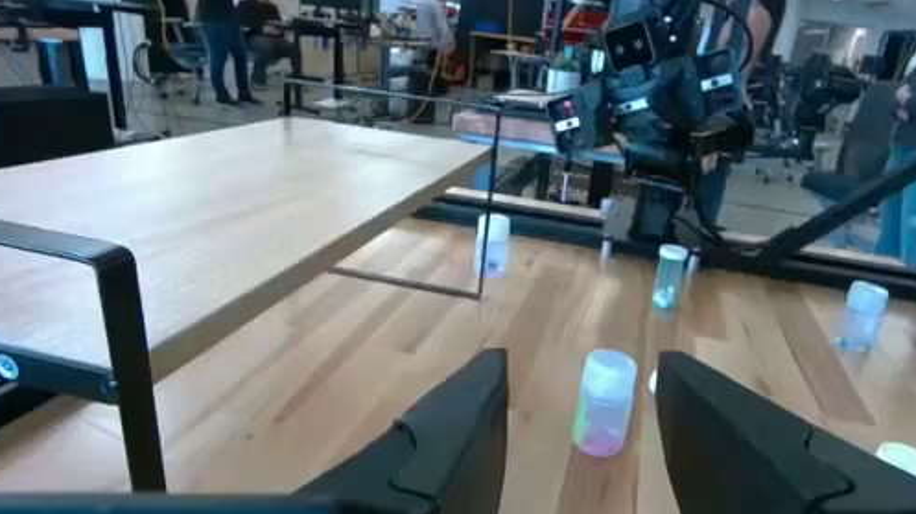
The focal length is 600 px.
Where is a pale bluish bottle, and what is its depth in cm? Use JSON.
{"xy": [610, 369], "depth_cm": 36.0}
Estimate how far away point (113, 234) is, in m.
0.25
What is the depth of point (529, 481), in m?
0.35
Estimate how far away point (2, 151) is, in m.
2.62
